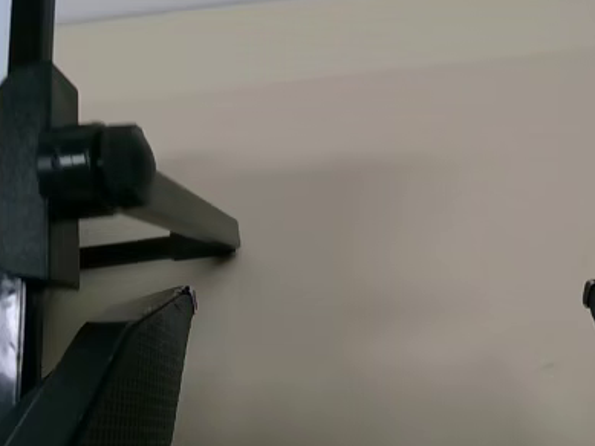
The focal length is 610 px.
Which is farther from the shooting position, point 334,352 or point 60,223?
point 334,352

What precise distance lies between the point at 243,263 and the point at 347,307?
4.1cm

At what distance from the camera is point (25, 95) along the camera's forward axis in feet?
0.331

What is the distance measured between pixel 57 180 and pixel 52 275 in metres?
0.014

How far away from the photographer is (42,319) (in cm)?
9.6

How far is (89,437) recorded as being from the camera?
0.209ft

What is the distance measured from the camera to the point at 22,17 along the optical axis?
4.39 inches

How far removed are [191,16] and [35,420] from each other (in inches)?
14.19

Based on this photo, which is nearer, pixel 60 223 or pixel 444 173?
pixel 60 223

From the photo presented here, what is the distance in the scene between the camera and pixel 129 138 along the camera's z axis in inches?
3.95

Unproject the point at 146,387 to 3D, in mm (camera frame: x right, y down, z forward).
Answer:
(-20, 22, 80)

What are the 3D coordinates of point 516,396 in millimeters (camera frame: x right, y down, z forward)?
(52, 41, 138)

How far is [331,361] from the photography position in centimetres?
16.3

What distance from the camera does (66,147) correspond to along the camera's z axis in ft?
0.308

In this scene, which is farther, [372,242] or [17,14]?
[372,242]

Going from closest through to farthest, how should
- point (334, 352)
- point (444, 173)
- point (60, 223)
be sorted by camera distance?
point (60, 223) → point (334, 352) → point (444, 173)

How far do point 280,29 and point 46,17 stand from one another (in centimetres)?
25.2

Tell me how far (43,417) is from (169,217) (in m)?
0.066

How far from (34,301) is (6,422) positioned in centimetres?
3.3

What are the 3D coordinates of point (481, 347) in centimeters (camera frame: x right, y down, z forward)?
(4.9, 3.3, 15.6)

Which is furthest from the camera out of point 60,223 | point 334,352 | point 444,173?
point 444,173

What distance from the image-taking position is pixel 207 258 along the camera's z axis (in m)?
0.204

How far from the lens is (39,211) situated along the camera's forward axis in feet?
0.309
